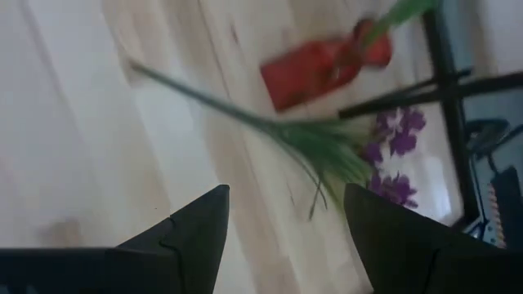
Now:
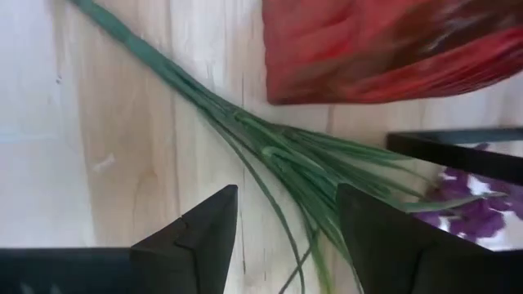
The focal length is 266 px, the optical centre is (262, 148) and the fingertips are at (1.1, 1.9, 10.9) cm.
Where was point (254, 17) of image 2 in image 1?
[258, 74]
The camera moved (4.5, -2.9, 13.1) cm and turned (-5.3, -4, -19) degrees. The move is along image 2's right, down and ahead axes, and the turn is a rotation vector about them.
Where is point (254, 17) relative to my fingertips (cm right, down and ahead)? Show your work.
Match in image 1: (258, 74)
Lens distortion: small
Corrected for the turn = (258, 74) rotated by (5.3, 4, 19) degrees = (306, 53)
Shift in x = 306 - 254 = 52 px
Pixels from centre = 306 - 262 = 44 px
Depth = (focal length · move right - pixels from centre · move ahead) / shift = (266 · 4.5 - 44 · 13.1) / 52 = (1197 - 576.4) / 52 = 620.6 / 52 = 11.9 cm
Right of the camera = (x - centre x) · depth / focal length = (254 - 262) · 11.9 / 266 = -0.4 cm
Down from the camera = (y - centre y) · depth / focal length = (17 - 148) · 11.9 / 266 = -5.9 cm
Offset = (right, down, depth) - fingertips = (-0.4, -5.9, 11.9) - (1.1, 1.9, 10.9) = (-1.5, -7.8, 1.0) cm
Between the fingers? no
